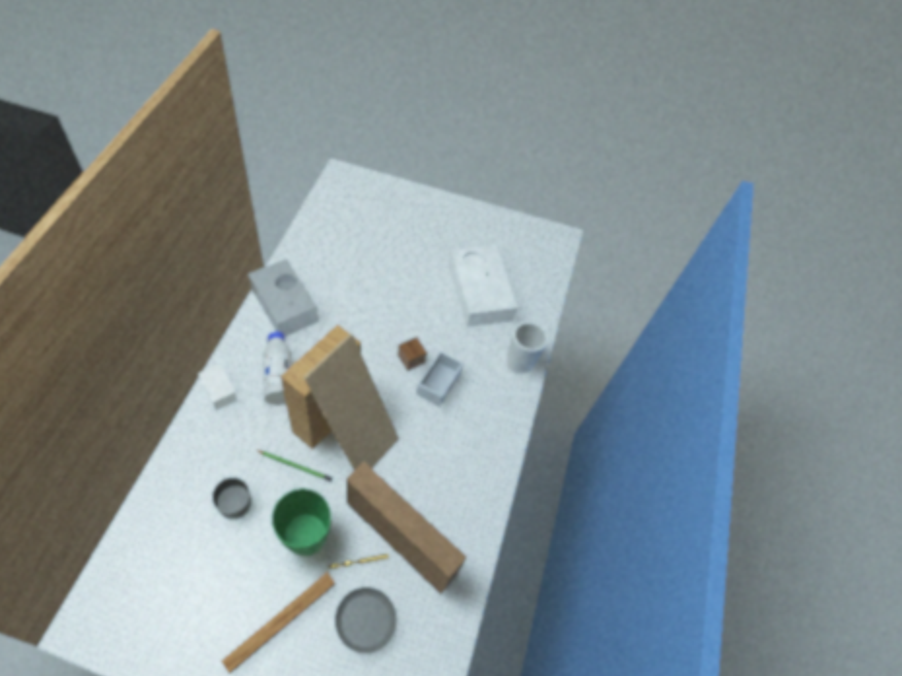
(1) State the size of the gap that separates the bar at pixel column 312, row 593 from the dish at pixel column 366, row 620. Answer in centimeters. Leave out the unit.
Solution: 2
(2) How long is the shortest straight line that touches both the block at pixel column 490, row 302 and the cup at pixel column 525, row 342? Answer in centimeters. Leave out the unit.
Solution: 6
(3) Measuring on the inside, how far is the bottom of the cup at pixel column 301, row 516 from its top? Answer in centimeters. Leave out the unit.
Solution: 9
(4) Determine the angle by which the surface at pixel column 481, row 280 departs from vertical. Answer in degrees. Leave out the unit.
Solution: 89
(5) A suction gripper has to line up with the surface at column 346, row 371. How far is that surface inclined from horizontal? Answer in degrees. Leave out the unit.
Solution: 65
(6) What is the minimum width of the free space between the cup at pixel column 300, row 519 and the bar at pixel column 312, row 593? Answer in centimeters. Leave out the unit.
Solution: 3
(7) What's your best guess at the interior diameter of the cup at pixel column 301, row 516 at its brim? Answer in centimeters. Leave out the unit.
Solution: 8
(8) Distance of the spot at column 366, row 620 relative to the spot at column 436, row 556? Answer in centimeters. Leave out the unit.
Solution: 16
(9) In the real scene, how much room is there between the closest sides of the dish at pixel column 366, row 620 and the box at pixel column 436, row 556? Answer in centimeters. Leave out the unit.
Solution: 6
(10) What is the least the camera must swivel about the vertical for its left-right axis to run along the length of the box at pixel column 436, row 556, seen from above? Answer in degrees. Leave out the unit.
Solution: 40
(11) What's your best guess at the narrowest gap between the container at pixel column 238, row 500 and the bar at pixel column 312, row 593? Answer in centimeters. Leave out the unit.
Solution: 15
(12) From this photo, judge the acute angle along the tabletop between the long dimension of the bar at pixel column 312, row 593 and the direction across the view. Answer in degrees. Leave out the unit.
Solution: 43
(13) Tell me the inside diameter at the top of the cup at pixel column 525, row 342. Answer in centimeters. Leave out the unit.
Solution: 5
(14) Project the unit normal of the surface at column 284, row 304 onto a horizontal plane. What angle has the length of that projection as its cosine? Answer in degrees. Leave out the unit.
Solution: 90
